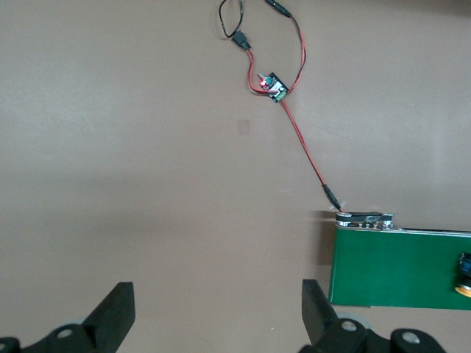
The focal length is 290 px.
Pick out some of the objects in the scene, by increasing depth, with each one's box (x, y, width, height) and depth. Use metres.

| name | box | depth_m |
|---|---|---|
| green box | [329, 222, 142, 88] | 0.537 |
| small green circuit board | [261, 73, 27, 30] | 0.547 |

